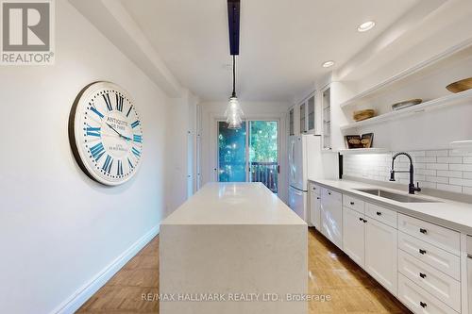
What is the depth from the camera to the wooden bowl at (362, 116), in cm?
289.3
